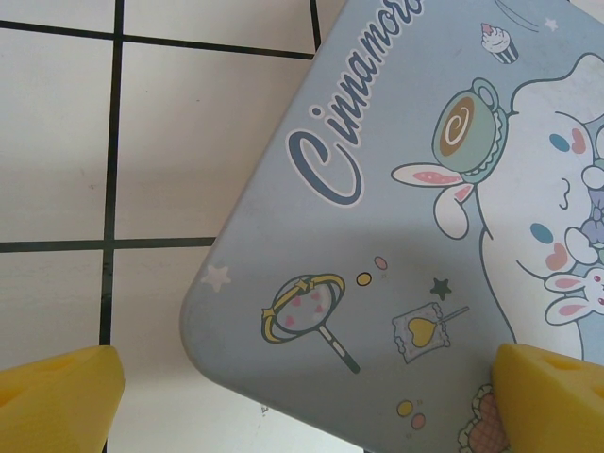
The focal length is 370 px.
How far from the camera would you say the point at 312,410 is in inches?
3.11

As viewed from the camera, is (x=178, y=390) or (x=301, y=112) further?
(x=178, y=390)

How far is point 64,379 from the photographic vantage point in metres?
0.074

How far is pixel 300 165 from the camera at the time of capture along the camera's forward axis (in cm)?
9.4

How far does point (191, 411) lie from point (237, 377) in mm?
78

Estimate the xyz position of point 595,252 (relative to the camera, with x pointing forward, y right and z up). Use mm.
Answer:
(109, 87, -7)

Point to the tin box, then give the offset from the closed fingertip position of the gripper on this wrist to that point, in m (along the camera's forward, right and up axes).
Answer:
[397, 236], offset (0.001, 0.023, 0.032)

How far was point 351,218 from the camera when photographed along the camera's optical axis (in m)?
0.093

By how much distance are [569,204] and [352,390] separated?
0.088 metres

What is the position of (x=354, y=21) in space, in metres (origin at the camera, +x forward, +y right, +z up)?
(0.111, 0.016, 0.062)

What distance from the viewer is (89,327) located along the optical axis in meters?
0.139

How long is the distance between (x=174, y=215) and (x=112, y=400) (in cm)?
8.2

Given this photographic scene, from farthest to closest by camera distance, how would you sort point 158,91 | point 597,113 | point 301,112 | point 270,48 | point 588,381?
1. point 270,48
2. point 158,91
3. point 597,113
4. point 301,112
5. point 588,381

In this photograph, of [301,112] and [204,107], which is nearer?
[301,112]

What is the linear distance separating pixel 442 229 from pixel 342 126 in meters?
0.038

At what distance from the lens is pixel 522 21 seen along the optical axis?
13.0 cm

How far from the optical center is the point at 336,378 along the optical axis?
0.082m

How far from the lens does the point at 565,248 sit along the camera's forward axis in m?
0.107
